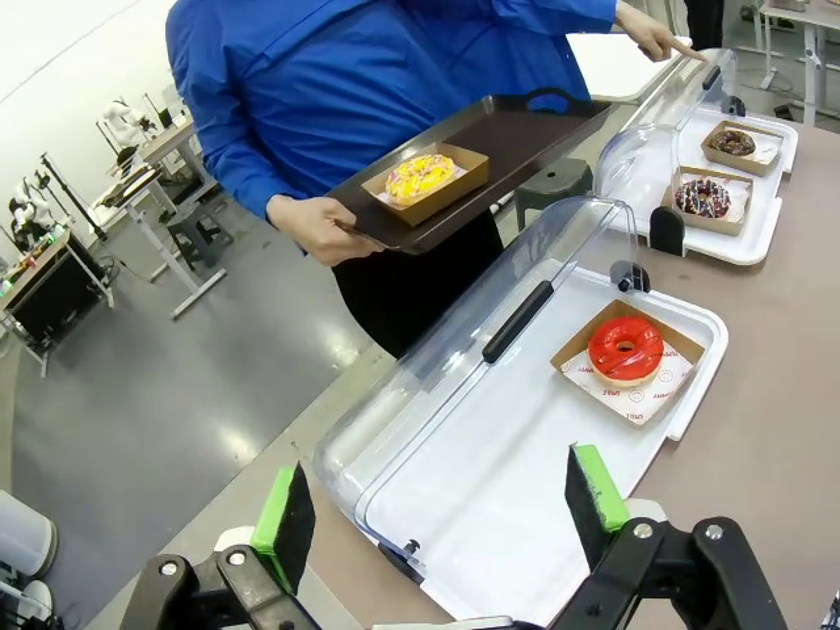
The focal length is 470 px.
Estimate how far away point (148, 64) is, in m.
4.124
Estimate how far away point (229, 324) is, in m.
2.623
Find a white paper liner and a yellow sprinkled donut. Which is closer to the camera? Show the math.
White paper liner: pixel (634, 403), depth: about 49.7 cm
Yellow sprinkled donut: pixel (424, 173), depth: about 58.9 cm
Comparison: 49.7 < 58.9
Closer to the camera: white paper liner
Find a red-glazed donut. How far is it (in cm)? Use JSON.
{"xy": [628, 347], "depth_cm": 52.1}
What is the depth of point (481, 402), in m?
0.581
